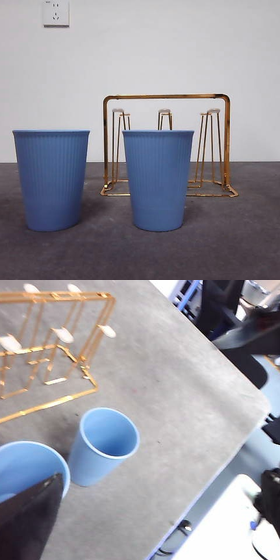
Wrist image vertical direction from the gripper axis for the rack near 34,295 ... Up
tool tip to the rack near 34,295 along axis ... 31.7 centimetres
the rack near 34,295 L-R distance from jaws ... Left by 17.1 centimetres
